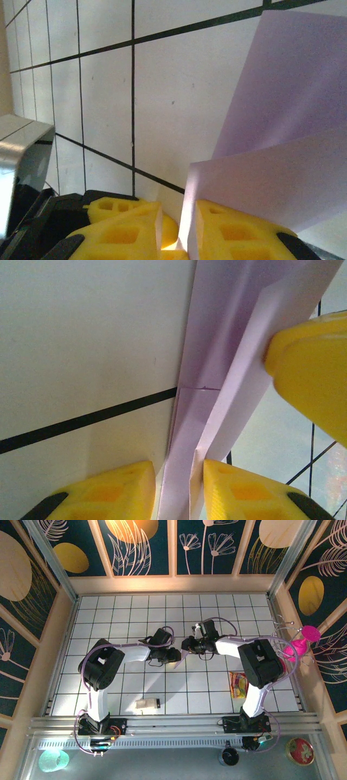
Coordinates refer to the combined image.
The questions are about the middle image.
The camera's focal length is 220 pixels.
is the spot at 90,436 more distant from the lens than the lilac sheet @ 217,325 No.
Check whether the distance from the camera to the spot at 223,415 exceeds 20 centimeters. No.
